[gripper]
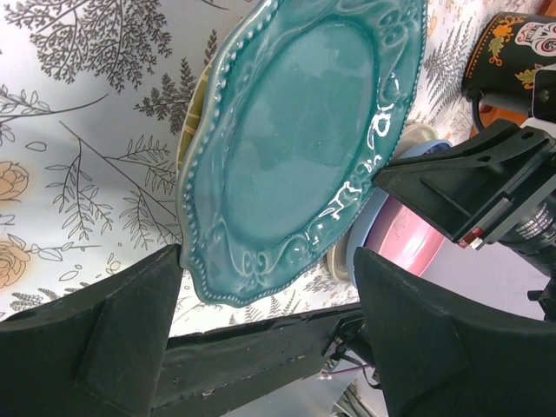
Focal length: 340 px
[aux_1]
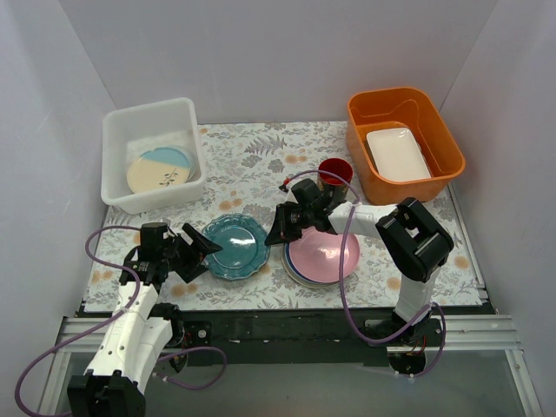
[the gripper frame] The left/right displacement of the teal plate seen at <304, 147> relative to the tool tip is 0.8 inches to the right.
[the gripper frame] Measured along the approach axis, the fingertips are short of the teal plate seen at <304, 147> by 3.2 inches.
